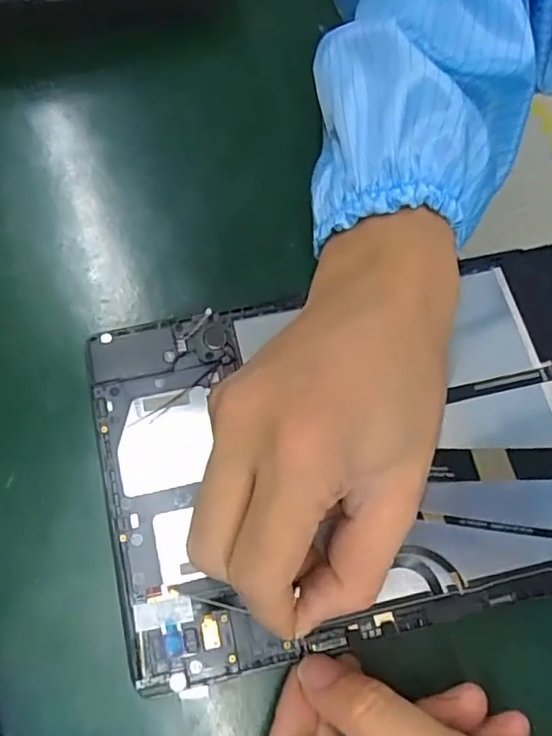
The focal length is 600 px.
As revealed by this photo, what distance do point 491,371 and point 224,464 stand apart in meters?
0.144

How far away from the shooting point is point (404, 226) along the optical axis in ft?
0.764

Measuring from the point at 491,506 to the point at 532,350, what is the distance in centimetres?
7.5

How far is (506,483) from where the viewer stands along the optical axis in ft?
0.839

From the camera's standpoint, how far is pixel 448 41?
0.270m

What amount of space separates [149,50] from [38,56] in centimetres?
6.8

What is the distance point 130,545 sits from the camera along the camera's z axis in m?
0.235

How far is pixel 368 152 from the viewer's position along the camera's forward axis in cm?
24.8

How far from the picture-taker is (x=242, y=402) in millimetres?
185

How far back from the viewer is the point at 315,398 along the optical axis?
18.2cm

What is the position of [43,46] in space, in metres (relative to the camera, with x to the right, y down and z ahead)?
(-0.138, -0.187, 0.353)

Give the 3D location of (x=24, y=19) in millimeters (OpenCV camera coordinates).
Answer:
(-142, -193, 336)

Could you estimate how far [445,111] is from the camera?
236mm

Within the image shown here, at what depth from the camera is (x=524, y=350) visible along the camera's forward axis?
278 millimetres

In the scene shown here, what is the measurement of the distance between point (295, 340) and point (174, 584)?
0.108 metres

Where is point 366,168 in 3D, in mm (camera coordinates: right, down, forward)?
(35, -79, 248)
